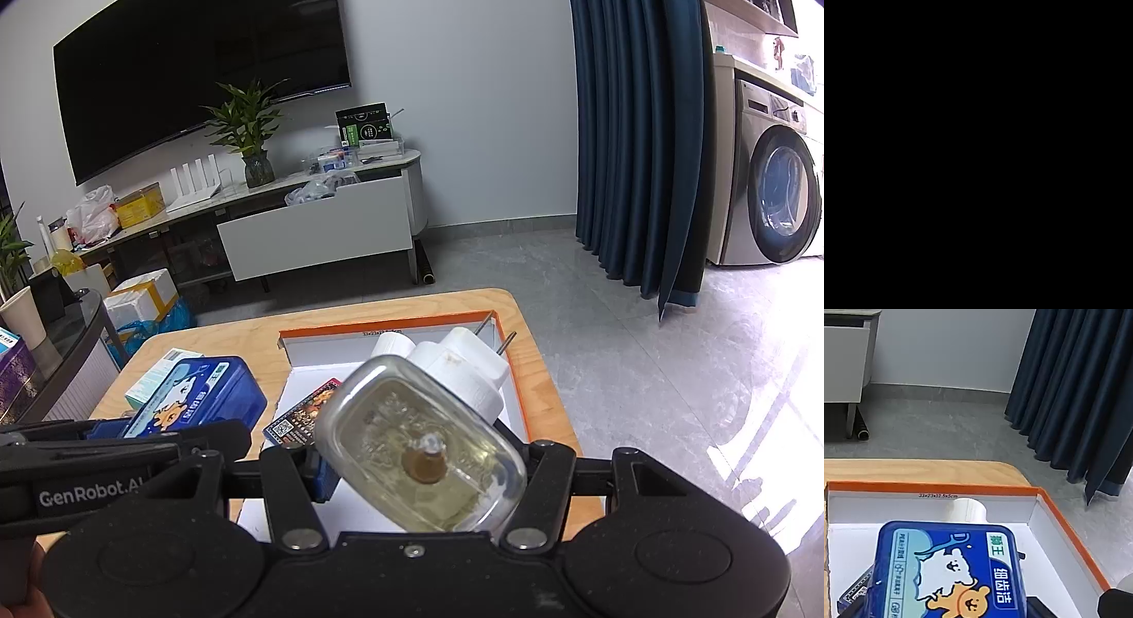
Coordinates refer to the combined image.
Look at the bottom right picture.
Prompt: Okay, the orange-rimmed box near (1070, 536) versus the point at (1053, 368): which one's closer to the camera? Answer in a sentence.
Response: For the orange-rimmed box near (1070, 536) versus the point at (1053, 368), closer to the camera is the orange-rimmed box near (1070, 536).

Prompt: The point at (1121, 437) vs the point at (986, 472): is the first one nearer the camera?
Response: no

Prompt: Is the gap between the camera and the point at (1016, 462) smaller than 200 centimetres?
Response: yes

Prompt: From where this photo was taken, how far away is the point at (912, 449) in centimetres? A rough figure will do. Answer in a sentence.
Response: The z-distance from the camera to the point at (912, 449) is 132 centimetres.

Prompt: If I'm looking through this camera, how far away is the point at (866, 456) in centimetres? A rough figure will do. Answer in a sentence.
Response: The distance from the camera to the point at (866, 456) is 121 centimetres.

